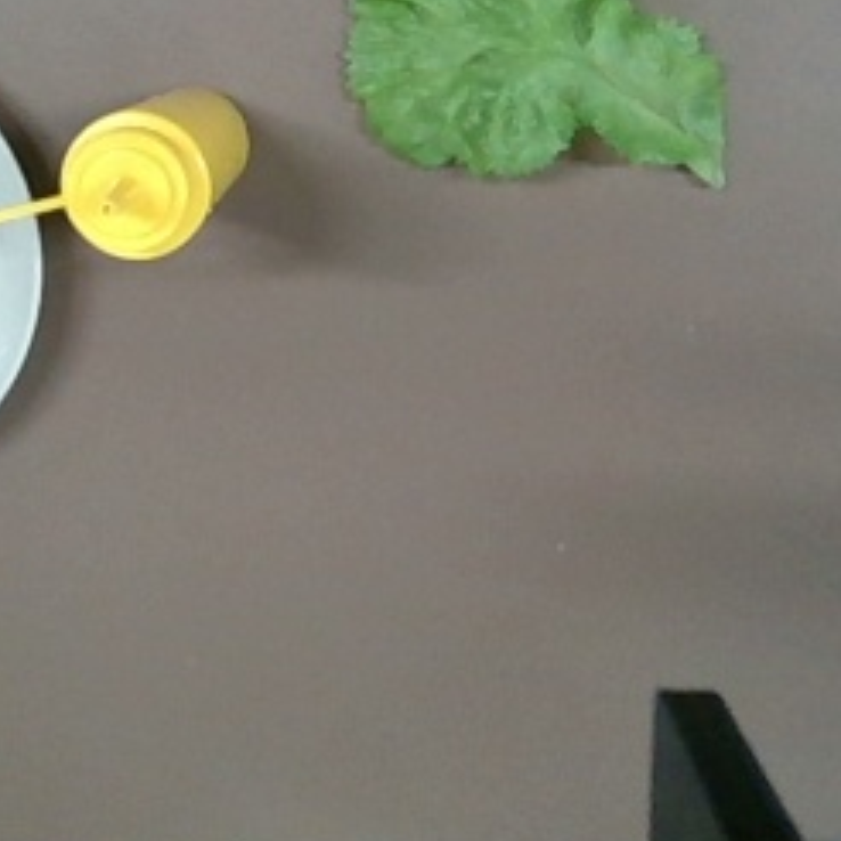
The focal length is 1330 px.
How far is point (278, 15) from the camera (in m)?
0.55
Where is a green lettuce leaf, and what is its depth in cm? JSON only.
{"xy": [504, 42], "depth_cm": 53.3}
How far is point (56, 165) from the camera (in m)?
0.56
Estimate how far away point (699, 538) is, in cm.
57.7
